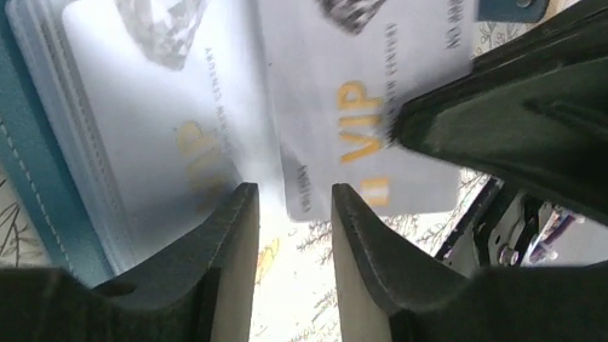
- Determine the axial distance between the fingertips and the pale credit card located at <367, 6>.
- 2.3 cm
- Is the gripper lined up with the pale credit card located at <367, 6> to within 2 cm?
- no
